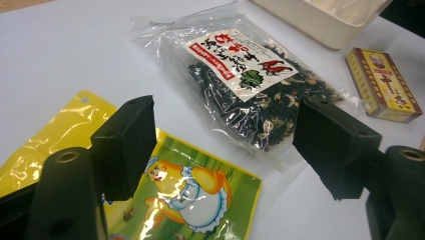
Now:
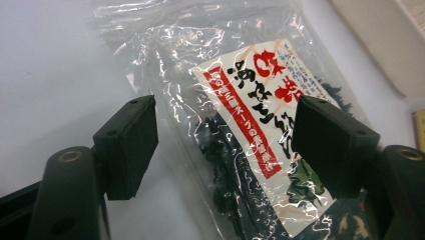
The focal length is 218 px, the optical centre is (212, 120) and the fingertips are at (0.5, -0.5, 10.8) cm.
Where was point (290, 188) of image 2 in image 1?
[240, 82]
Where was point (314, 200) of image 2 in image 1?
[256, 86]
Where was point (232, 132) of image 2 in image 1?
[205, 64]
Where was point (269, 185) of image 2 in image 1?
[228, 82]
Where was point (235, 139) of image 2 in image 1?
[207, 66]
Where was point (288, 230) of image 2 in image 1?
[242, 99]
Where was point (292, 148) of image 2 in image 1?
[240, 67]
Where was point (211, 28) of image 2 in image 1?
[190, 29]
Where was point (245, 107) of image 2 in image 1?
[211, 55]
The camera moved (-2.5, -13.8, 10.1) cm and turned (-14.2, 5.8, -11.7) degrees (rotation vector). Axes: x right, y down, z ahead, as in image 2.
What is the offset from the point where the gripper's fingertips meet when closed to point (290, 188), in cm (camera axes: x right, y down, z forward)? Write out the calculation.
In image 1: (240, 82)
Lens distortion: small
With the camera's turn undone = (240, 82) rotated by (14.2, -5.8, 11.7) degrees = (232, 28)
Shift in y = 28 − 188 = -160 px
Pixels from centre = 28 − 120 = -92 px
Depth = (focal length × move down − pixels from centre × move ahead) ÷ shift = (218 × (-13.8) − (-92) × 10.1) ÷ (-160) = (-3008.4 − (-929.2)) ÷ (-160) = -2079.2 ÷ (-160) = 13.0 cm
Right of the camera = (x − centre x) × depth ÷ focal length = (290 − 212) × 13.0 ÷ 218 = 4.7 cm
Down from the camera = (y − centre y) × depth ÷ focal length = (188 − 120) × 13.0 ÷ 218 = 4.1 cm
Offset = (right, down, depth) − fingertips = (4.7, 4.1, 13.0) − (0.5, -0.5, 10.8) = (4.2, 4.6, 2.2) cm
Between the fingers? no
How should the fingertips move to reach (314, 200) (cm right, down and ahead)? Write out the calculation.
In image 1: (256, 86)
Lens distortion: small
With the camera's turn undone = (256, 86) rotated by (14.2, -5.8, 11.7) degrees = (248, 37)
Shift in y = 37 − 200 = -163 px
Pixels from centre = 37 − 120 = -83 px
Depth = (focal length × move down − pixels from centre × move ahead) ÷ shift = (218 × (-13.8) − (-83) × 10.1) ÷ (-163) = (-3008.4 − (-838.3)) ÷ (-163) = -2170.1 ÷ (-163) = 13.3 cm
Right of the camera = (x − centre x) × depth ÷ focal length = (314 − 212) × 13.3 ÷ 218 = 6.2 cm
Down from the camera = (y − centre y) × depth ÷ focal length = (200 − 120) × 13.3 ÷ 218 = 4.9 cm
Offset = (right, down, depth) − fingertips = (6.2, 4.9, 13.3) − (0.5, -0.5, 10.8) = (5.7, 5.4, 2.5) cm
Between the fingers? no
